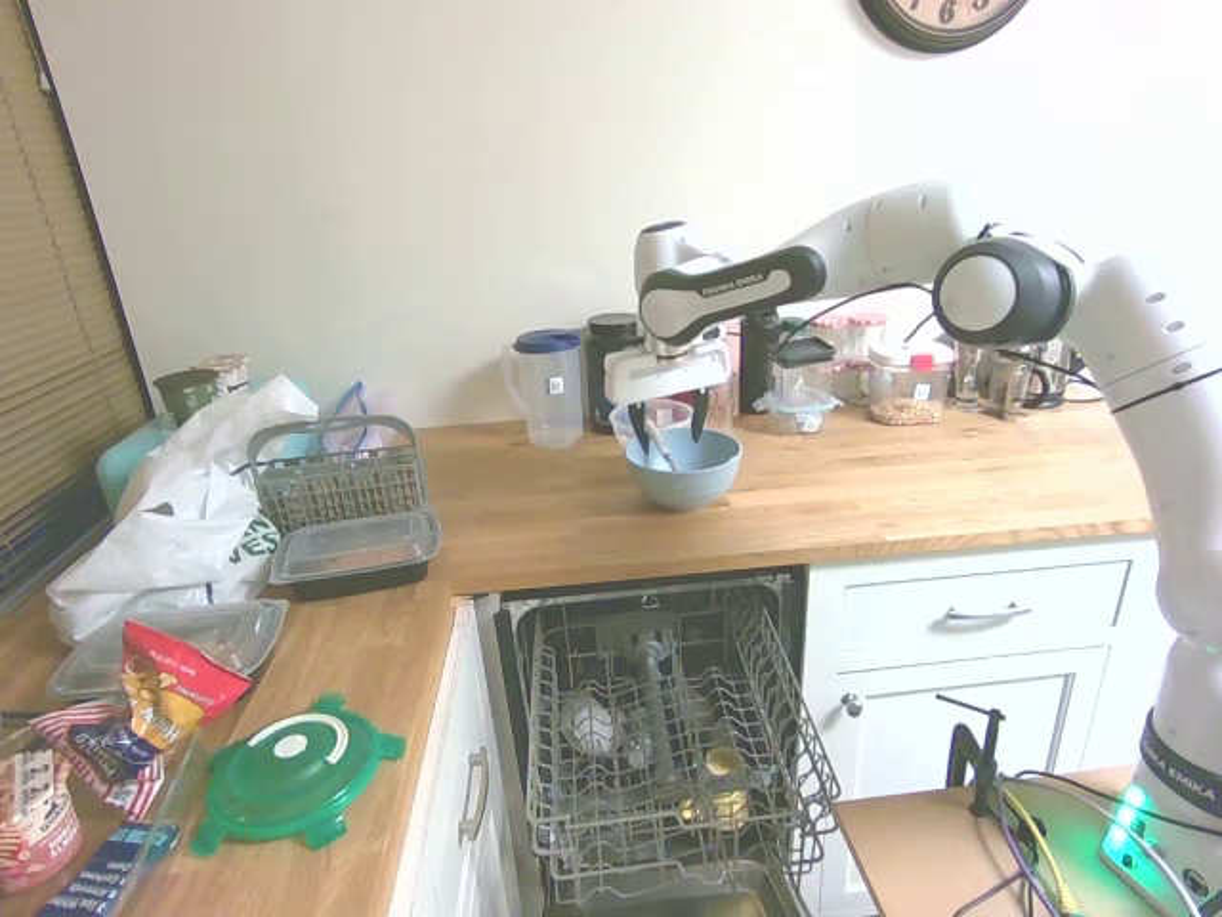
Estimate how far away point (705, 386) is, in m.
1.19
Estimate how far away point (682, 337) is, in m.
0.96
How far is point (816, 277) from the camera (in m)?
0.84
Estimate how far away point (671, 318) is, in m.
0.95
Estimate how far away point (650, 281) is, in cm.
96.6
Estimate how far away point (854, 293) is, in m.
0.86
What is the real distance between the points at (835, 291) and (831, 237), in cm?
6.0
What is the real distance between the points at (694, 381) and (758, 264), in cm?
32.4
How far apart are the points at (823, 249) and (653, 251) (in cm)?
27.5
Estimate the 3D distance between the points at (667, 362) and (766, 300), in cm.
27.1
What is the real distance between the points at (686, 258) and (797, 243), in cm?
21.6
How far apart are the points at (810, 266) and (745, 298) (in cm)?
8.5
